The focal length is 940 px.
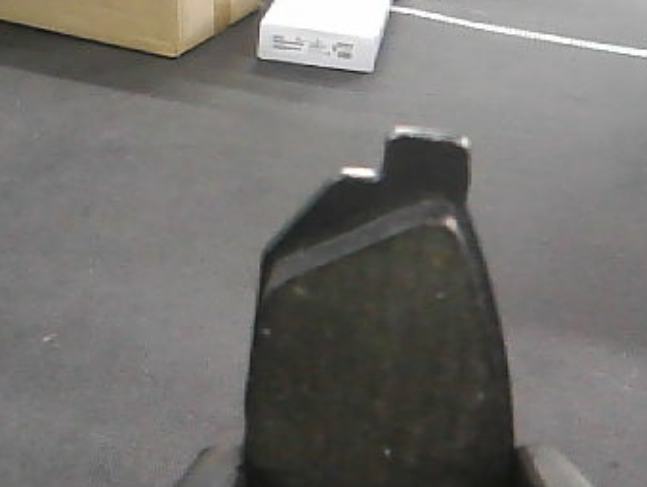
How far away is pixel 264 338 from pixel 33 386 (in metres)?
0.487

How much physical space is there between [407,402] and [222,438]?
0.429 meters

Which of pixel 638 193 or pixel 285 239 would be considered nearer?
pixel 285 239

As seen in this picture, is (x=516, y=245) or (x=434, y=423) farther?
(x=516, y=245)

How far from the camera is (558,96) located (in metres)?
1.127

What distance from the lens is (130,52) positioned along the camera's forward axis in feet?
3.250

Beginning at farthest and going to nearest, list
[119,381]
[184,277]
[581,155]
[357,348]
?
[581,155], [184,277], [119,381], [357,348]

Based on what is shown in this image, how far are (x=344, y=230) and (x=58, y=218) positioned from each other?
639 millimetres

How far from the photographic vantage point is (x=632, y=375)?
2.102ft

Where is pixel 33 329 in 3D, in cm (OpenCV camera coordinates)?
(-17.7, 5.3, 58.8)

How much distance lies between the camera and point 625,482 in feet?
1.796

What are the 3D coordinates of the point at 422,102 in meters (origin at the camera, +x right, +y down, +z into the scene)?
(0.101, -0.143, 0.958)

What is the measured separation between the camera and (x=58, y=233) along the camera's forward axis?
699mm

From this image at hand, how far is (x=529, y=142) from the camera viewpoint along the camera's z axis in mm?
1000

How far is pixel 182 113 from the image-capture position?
0.889 metres

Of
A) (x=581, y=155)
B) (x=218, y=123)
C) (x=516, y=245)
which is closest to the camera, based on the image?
(x=516, y=245)

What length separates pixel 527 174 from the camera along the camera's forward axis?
3.041 feet

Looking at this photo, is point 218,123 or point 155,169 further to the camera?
point 218,123

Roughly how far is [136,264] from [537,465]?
1.908 feet

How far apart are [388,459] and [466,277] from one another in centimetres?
2.4

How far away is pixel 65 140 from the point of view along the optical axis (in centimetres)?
83.2

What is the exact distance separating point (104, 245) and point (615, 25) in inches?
39.12

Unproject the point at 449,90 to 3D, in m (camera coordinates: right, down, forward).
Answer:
(0.149, -0.181, 1.117)
